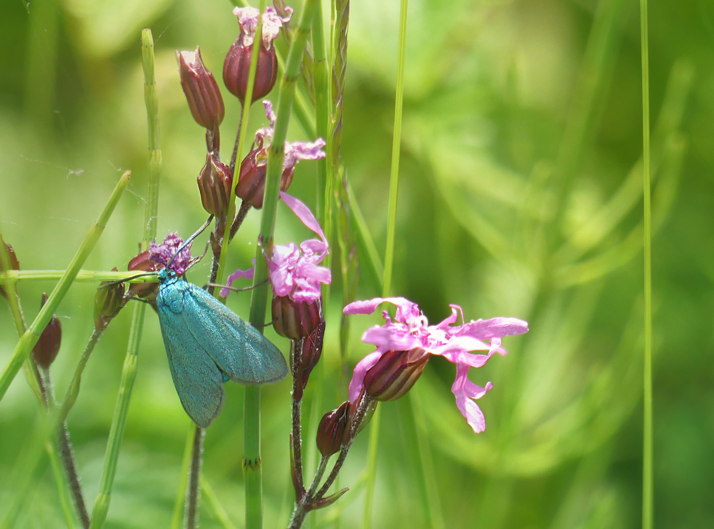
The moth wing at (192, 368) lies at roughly 0.064 metres from the camera.
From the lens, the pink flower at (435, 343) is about 0.062 metres away.
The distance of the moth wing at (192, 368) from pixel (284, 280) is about 0.013 metres.
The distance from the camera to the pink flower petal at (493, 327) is 0.061 metres.
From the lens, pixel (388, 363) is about 0.061 metres away.
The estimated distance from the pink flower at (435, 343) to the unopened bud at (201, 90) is 0.030 metres.
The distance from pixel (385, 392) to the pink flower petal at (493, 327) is 0.010 metres.
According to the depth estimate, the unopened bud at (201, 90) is 0.066 metres from the camera.
